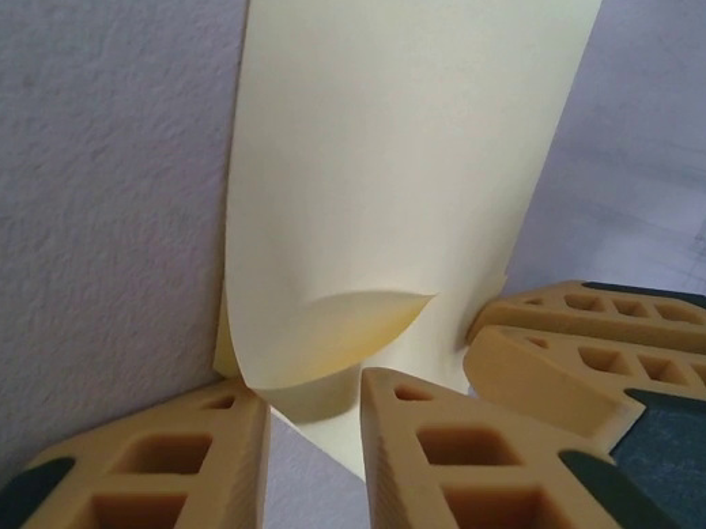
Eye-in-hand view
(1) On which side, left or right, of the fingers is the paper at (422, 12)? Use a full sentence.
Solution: Relative to the gripper, the paper at (422, 12) is on the right.
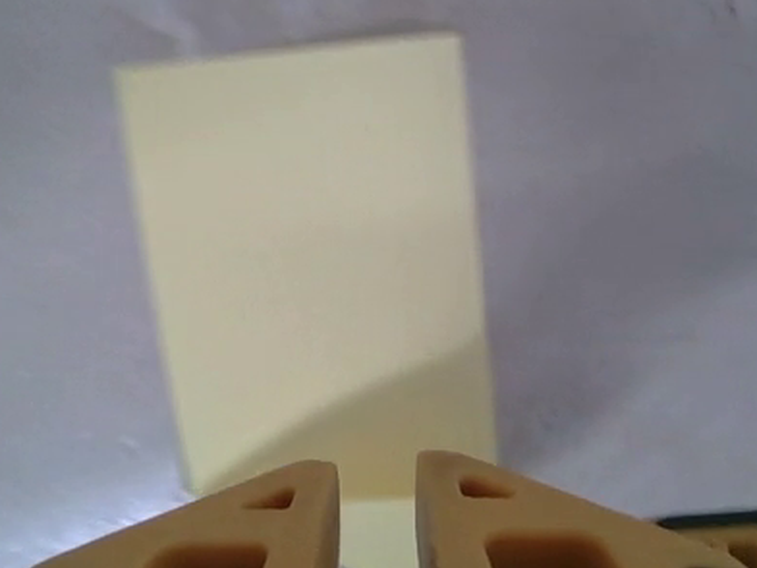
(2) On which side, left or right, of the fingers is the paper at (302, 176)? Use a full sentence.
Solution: Relative to the gripper, the paper at (302, 176) is on the left.
